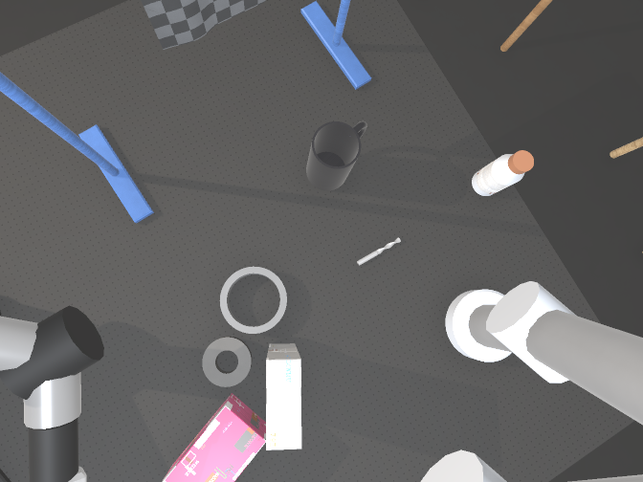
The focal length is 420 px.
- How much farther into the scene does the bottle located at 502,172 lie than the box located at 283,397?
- 0.158 m
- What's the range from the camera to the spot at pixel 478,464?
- 0.303 m
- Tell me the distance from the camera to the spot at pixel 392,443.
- 0.616 m
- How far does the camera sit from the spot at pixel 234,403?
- 0.569 m
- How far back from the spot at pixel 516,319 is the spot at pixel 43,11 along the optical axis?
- 1.000 m
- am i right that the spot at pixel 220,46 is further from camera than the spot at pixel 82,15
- No
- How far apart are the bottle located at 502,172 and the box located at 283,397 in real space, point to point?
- 0.426 m
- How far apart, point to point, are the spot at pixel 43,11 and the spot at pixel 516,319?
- 1.802 m
